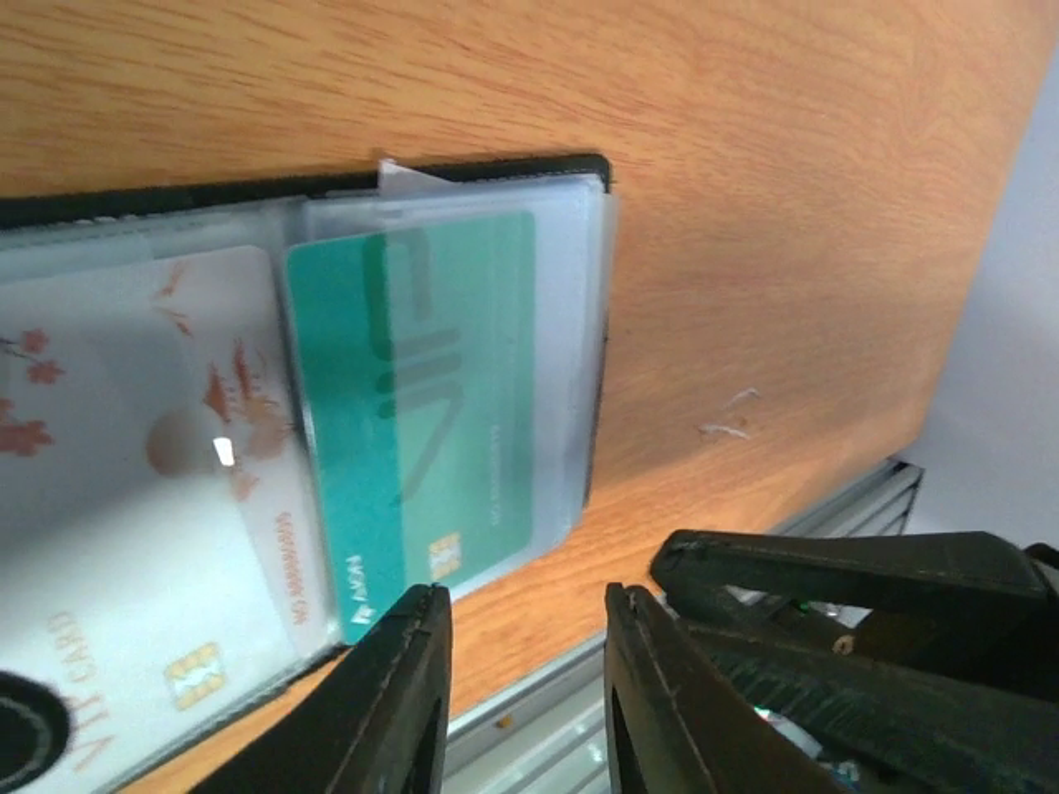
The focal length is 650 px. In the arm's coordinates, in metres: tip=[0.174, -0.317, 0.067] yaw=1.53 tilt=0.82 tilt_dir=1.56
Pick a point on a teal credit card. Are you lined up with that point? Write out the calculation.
Teal credit card: at (409, 318)
Going straight down, the gripper lands at: (354, 498)
Offset right in the picture ≈ 0.015 m
Offset up in the picture ≈ 0.033 m
Picture right, in the arm's axes = (cos(yaw), sin(yaw)) = (cos(1.53), sin(1.53)) = (0.041, 0.999)
Picture up, in the arm's axes = (-sin(yaw), cos(yaw)) = (-0.999, 0.041)
Move = offset right × picture right + offset up × picture up = 0.015 × (0.041, 0.999) + 0.033 × (-0.999, 0.041) = (-0.032, 0.016) m
Goal = tip + move = (0.174, -0.317) + (-0.032, 0.016) = (0.142, -0.301) m
Length of the move = √((-0.032)² + 0.016²) = 0.036 m
Lined up (within 0.02 m)? 0.036 ≥ 0.02, so no
